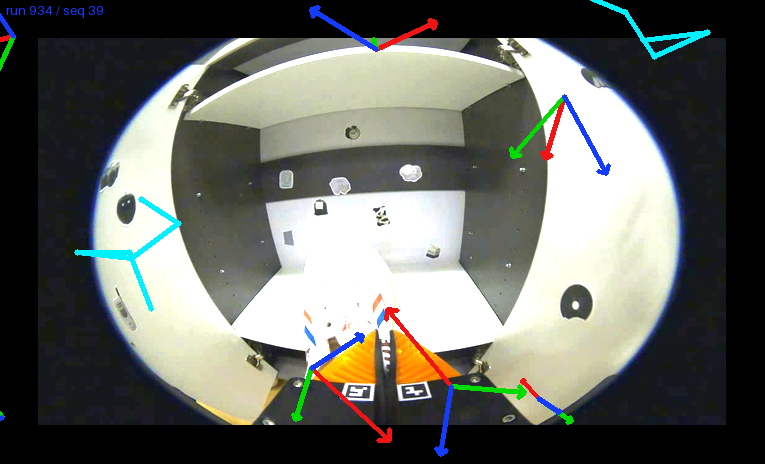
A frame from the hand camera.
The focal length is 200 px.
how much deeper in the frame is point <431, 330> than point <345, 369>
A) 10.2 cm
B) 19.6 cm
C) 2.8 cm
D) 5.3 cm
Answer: B)
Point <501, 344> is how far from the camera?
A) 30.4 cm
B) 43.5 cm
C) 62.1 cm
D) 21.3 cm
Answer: D)
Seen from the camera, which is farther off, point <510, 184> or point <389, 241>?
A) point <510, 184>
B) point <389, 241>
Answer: B)
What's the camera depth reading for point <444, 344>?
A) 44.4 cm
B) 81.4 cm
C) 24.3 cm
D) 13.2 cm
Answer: C)
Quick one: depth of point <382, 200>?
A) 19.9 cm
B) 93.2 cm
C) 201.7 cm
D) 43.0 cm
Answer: D)
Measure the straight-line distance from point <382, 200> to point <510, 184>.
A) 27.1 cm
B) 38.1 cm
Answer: A)
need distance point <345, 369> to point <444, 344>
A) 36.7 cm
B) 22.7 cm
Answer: B)
